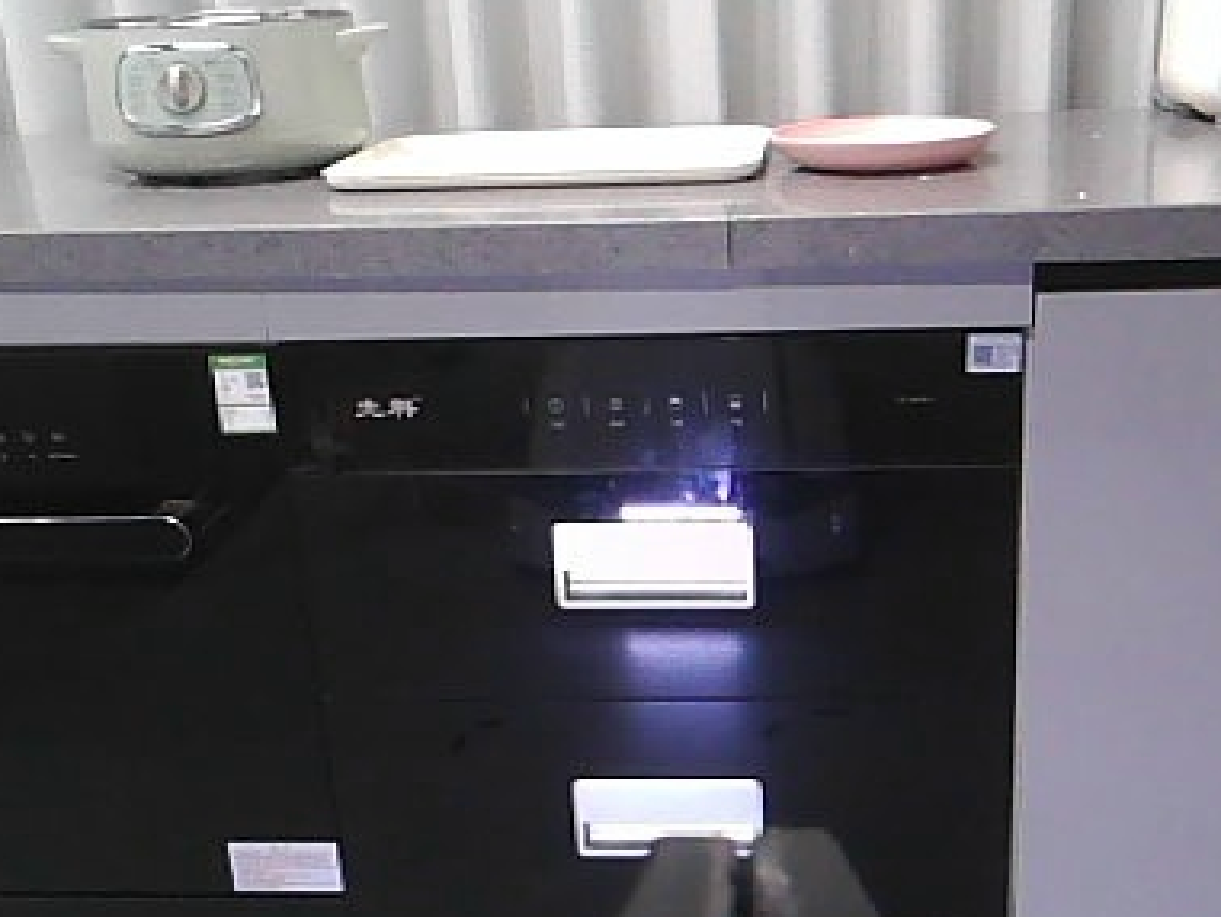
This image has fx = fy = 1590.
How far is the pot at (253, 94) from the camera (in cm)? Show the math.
Physical span ≈ 23.0 cm
Endpoints: (88, 94), (363, 94)
Span in pixels = 363 − 88 = 275 px
Depth = focal length × physical span / span in pixels = 1590 × 23.0 / 275 = 133.0 cm
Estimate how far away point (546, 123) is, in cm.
180.7
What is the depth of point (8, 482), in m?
1.291
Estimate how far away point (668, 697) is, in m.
1.329
